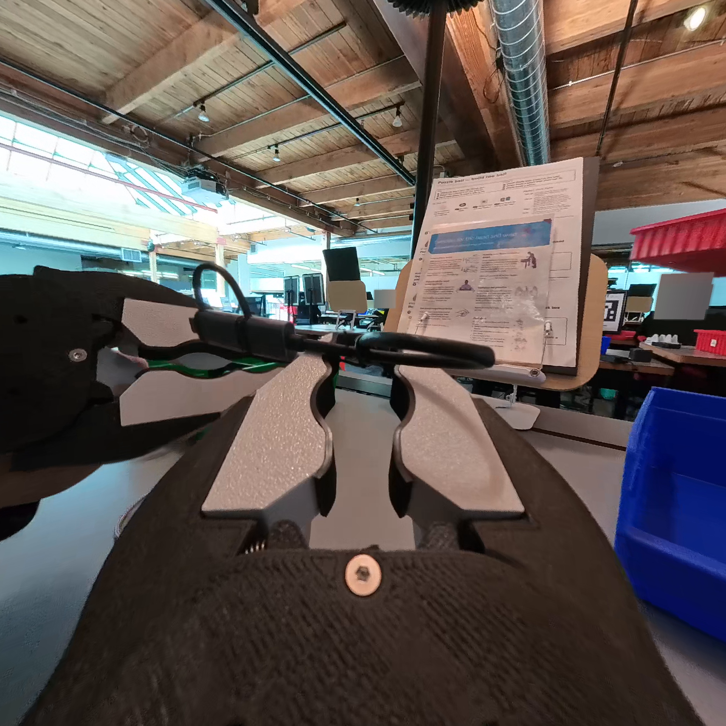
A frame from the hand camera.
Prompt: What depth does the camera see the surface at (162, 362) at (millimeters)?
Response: 317mm

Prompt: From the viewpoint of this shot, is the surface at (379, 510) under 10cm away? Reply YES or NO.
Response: NO

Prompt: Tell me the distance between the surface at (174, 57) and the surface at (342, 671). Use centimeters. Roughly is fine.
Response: 471cm

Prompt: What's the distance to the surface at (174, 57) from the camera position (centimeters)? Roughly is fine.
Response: 305cm

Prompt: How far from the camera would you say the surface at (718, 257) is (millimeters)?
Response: 608mm

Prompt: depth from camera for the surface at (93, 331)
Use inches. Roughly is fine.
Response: 5in

